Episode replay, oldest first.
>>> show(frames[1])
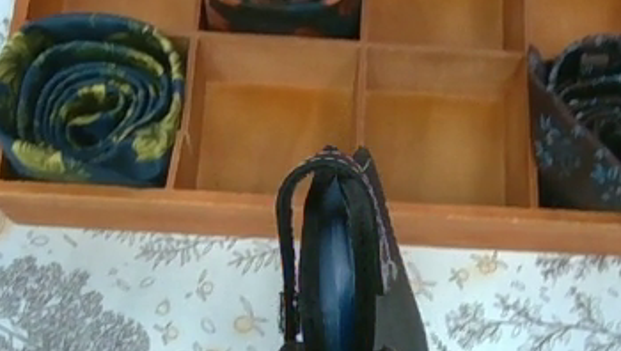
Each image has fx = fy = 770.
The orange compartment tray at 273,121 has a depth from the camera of 422 millimeters.
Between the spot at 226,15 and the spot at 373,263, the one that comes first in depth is the spot at 373,263.
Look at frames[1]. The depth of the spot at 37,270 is 390 millimeters.
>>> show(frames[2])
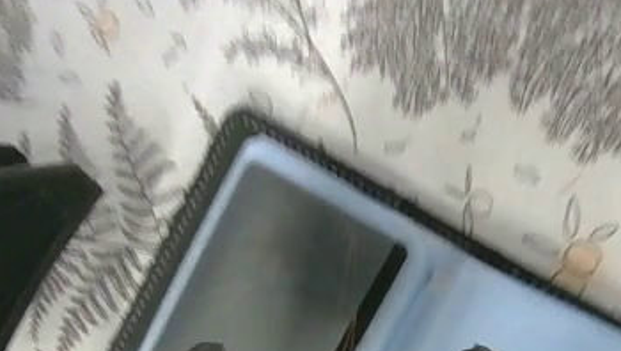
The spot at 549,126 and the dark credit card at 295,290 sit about 85 millimeters from each other.
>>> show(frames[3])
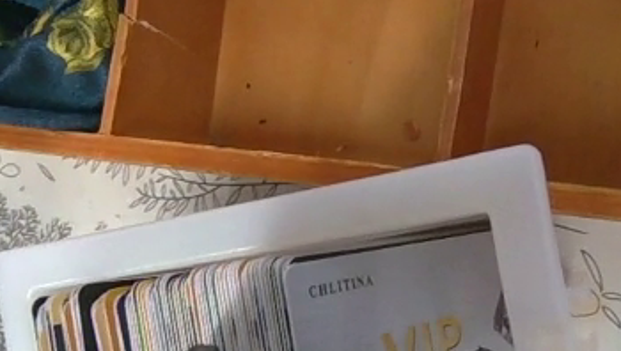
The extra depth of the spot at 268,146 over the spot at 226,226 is 78 millimeters.
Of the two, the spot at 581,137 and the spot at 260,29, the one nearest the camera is the spot at 581,137.
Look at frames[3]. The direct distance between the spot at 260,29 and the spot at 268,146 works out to 35 millimeters.
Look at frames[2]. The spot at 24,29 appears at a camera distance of 265 millimeters.
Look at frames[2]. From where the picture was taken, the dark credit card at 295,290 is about 221 millimeters away.
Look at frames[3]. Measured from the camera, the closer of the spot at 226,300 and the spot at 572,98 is the spot at 226,300.
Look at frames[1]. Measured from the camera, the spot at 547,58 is 441 millimeters away.
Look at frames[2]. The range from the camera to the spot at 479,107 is 217 millimeters.
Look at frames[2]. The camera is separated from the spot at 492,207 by 214 millimeters.
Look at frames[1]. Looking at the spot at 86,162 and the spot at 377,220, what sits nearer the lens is the spot at 377,220.
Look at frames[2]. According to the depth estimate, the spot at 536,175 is 210 millimeters from the camera.
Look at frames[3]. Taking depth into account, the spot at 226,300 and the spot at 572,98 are 110 millimeters apart.
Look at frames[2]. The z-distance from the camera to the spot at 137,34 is 252 millimeters.
